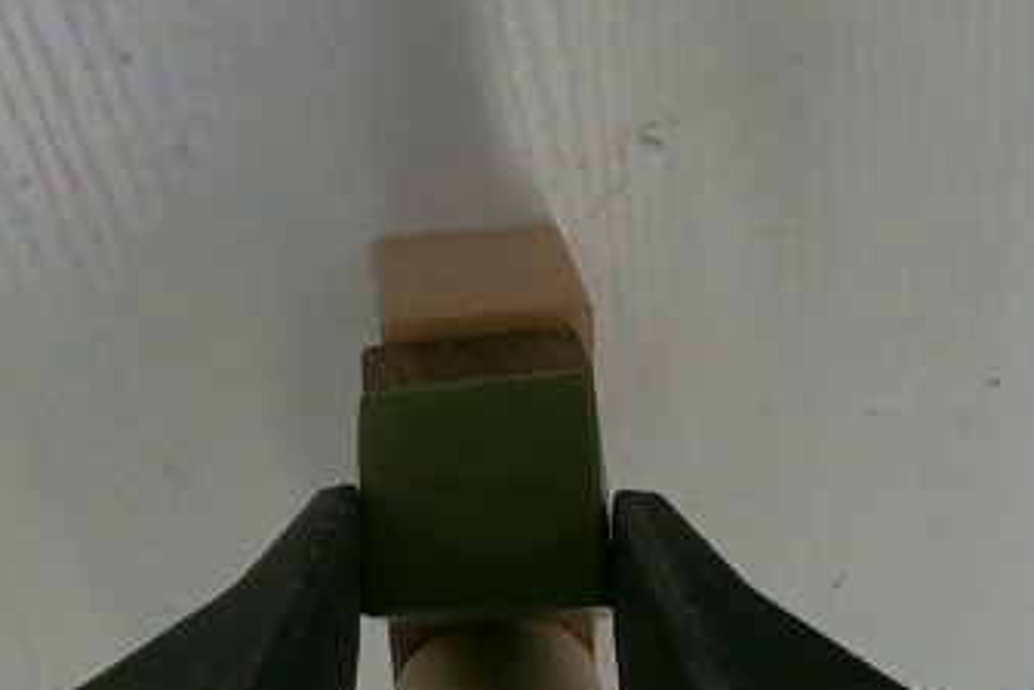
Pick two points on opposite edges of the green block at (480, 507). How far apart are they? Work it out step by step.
Physical size: about 2.8 cm
Edge pixels: (471, 379), (489, 618)
Apparent size = sqrt((489 - 471)^2 + (618 - 379)^2) = 240 px
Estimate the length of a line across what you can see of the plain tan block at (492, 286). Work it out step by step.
Physical size: about 3.0 cm
Edge pixels: (376, 286), (583, 286)
Apparent size = 583 - 376 = 207 px
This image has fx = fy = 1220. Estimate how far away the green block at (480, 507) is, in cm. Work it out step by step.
Depth = focal length * physical size / apparent size = 1220 * 2.8 / 240 = 14.2 cm
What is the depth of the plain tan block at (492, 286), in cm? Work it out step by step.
Depth = focal length * physical size / apparent size = 1220 * 3.0 / 207 = 17.7 cm
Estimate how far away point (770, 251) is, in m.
0.197
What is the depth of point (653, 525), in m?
0.124
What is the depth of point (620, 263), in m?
0.195
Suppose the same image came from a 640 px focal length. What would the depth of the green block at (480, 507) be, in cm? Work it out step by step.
Depth = focal length * physical size / apparent size = 640 * 2.8 / 240 = 7.5 cm
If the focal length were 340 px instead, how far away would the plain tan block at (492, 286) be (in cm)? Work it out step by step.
Depth = focal length * physical size / apparent size = 340 * 3.0 / 207 = 4.9 cm
